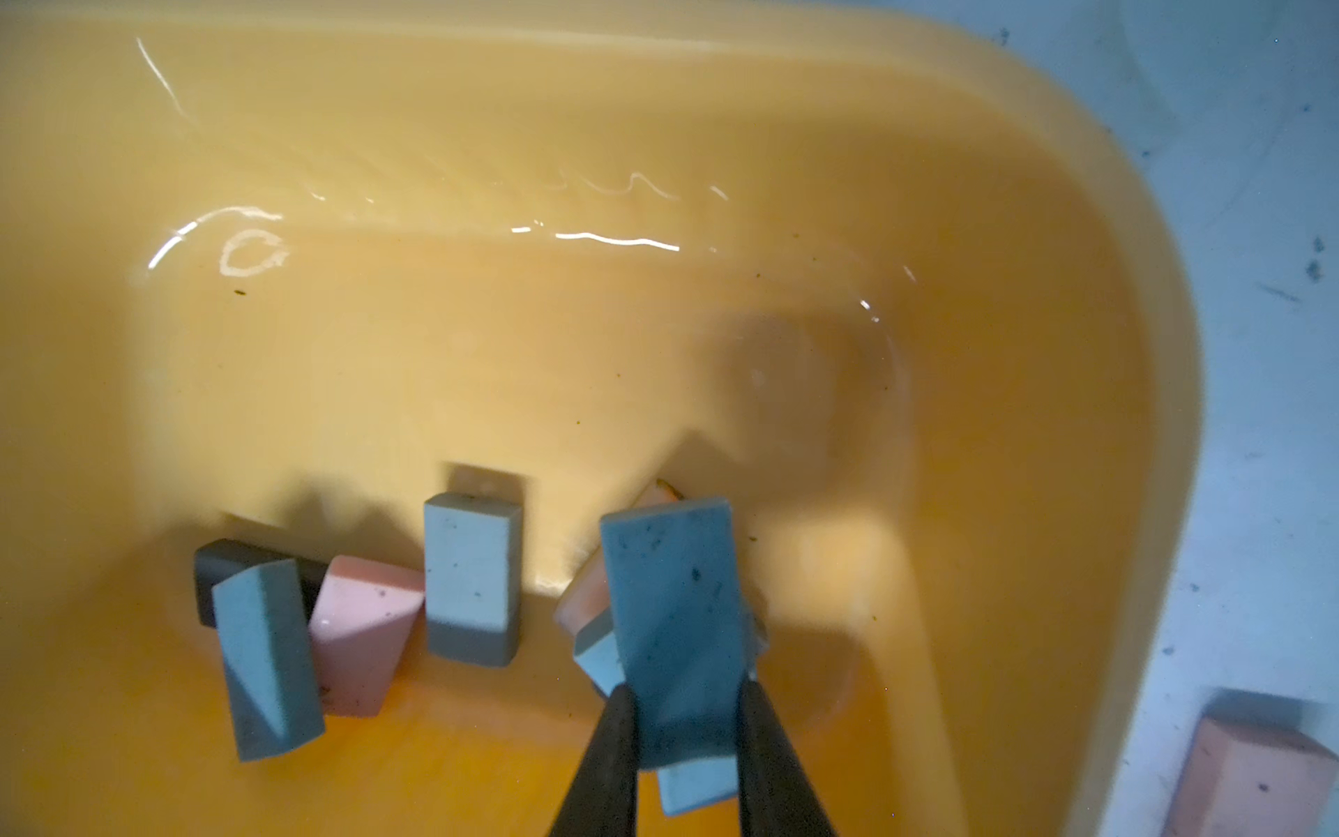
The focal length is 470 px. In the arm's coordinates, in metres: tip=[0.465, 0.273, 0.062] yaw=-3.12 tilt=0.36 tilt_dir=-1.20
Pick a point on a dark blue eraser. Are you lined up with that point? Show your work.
Dark blue eraser: at (671, 601)
Where the gripper would land: (677, 700)
Error right in the picture: about -0.001 m
Error up in the picture: about 0.023 m
Picture right, in the arm's axes = (cos(yaw), sin(yaw)) = (cos(-3.12), sin(-3.12)) = (-1.000, -0.022)
Picture up, in the arm's axes = (-sin(yaw), cos(yaw)) = (0.022, -1.000)
Move = error right * picture right + error up * picture up = -0.001 * (-1.000, -0.022) + 0.023 * (0.022, -1.000) = (0.002, -0.023) m
New position = tip + move = (0.465, 0.273) + (0.002, -0.023) = (0.467, 0.250) m
Length of the move = sqrt(0.002^2 + (-0.023)^2) = 0.023 m
Lined up (within 0.02 m)? 0.023 >= 0.02, so no
